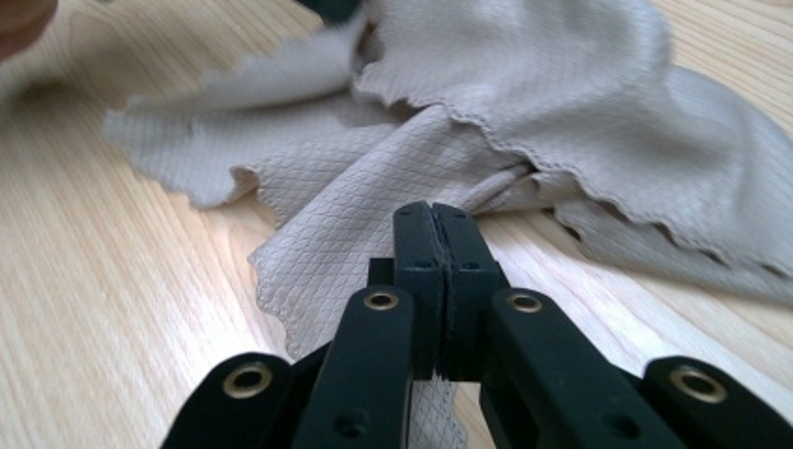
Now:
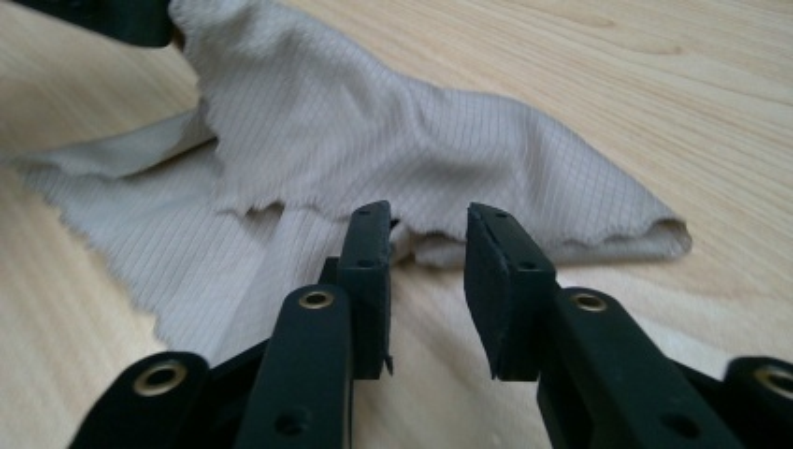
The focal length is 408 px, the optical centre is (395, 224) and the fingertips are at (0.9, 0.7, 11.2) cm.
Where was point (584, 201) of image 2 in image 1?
[790, 224]
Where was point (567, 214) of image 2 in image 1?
[767, 233]
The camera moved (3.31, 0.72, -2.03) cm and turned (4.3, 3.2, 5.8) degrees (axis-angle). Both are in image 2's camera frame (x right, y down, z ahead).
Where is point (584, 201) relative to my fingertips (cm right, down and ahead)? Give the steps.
In image 1: (790, 224)
Lens distortion: small
With the camera's turn undone = (790, 224) rotated by (-4.3, -3.2, -5.8) degrees = (747, 217)
Shift in x = 747 - 584 = 163 px
Pixels from centre = 747 - 395 = 352 px
Depth = (focal length * move right - pixels from centre * move ahead) / shift = (408 * 3.31 - 352 * (-2.03)) / 163 = (1350.48 - (-714.56)) / 163 = 2065.04 / 163 = 12.7 cm
Right of the camera = (x - centre x) * depth / focal length = (584 - 395) * 12.7 / 408 = 5.9 cm
Down from the camera = (y - centre y) * depth / focal length = (201 - 224) * 12.7 / 408 = -0.7 cm
Offset = (right, down, depth) - fingertips = (5.9, -0.7, 12.7) - (0.9, 0.7, 11.2) = (5.0, -1.4, 1.5) cm
Would the fingertips close on that exact spot? no
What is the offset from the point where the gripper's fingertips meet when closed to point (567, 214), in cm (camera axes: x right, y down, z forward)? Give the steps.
In image 1: (767, 233)
Lens distortion: small
With the camera's turn undone = (767, 233) rotated by (-4.3, -3.2, -5.8) degrees = (728, 228)
Shift in x = 728 - 567 = 161 px
Pixels from centre = 728 - 395 = 333 px
Depth = (focal length * move right - pixels from centre * move ahead) / shift = (408 * 3.31 - 333 * (-2.03)) / 161 = (1350.48 - (-675.99)) / 161 = 2026.47 / 161 = 12.6 cm
Right of the camera = (x - centre x) * depth / focal length = (567 - 395) * 12.6 / 408 = 5.3 cm
Down from the camera = (y - centre y) * depth / focal length = (214 - 224) * 12.6 / 408 = -0.3 cm
Offset = (right, down, depth) - fingertips = (5.3, -0.3, 12.6) - (0.9, 0.7, 11.2) = (4.4, -1.0, 1.4) cm
Would the fingertips close on that exact spot? no
